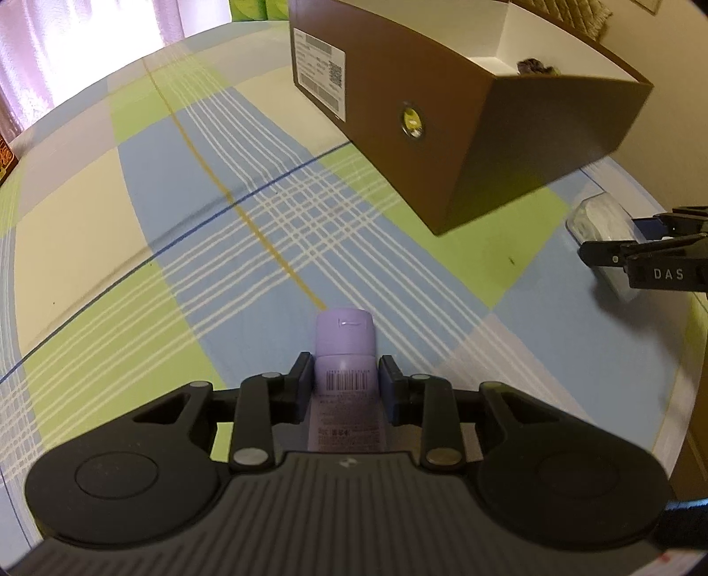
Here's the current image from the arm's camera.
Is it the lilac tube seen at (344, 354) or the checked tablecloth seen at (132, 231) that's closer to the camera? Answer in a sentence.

Of the lilac tube seen at (344, 354) and the checked tablecloth seen at (132, 231), the shallower in depth is the lilac tube.

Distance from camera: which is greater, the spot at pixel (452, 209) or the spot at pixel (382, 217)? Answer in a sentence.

Depth comparison of the spot at pixel (452, 209) and the spot at pixel (382, 217): the farther is the spot at pixel (382, 217).

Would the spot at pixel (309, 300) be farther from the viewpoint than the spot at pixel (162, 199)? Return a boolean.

False

